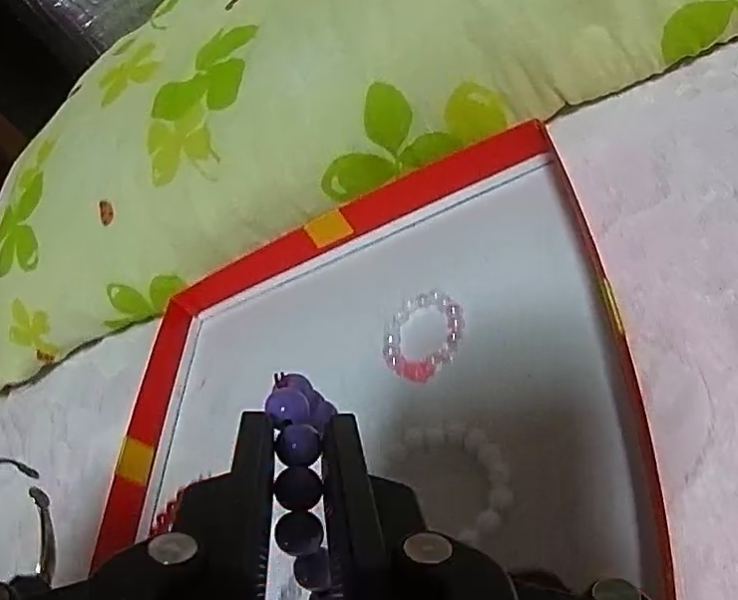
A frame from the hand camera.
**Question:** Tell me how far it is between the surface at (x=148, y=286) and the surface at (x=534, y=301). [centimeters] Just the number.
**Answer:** 28.6

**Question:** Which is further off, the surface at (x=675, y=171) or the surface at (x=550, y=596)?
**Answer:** surface at (x=675, y=171)

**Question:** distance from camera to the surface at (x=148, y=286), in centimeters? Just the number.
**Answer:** 43.0

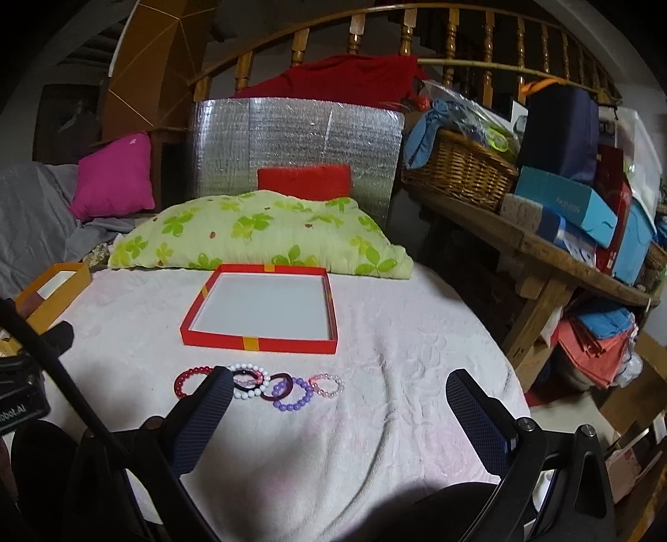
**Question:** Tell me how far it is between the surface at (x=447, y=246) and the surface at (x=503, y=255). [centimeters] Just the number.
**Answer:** 41.6

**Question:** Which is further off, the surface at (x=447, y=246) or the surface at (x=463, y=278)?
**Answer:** surface at (x=447, y=246)

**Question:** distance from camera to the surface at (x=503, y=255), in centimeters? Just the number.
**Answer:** 81.0

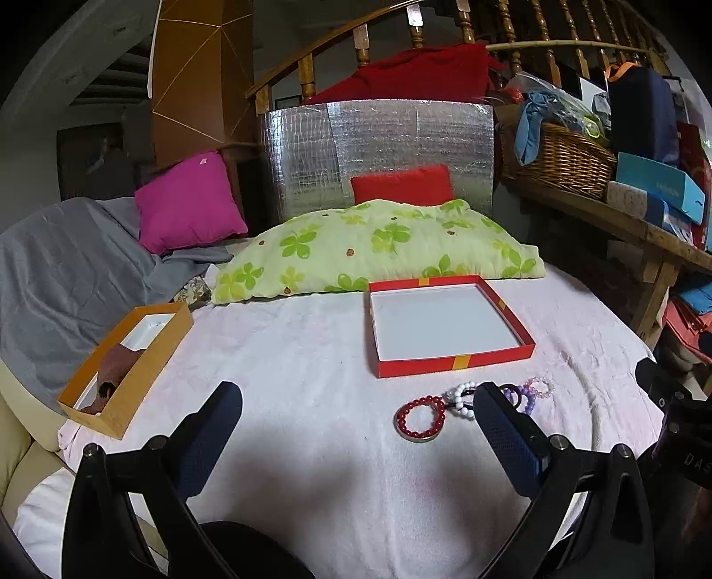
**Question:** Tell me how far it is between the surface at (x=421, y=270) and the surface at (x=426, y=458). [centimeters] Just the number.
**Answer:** 44.4

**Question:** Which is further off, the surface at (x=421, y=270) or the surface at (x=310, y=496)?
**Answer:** surface at (x=421, y=270)

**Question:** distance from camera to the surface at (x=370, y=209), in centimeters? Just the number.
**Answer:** 79.7

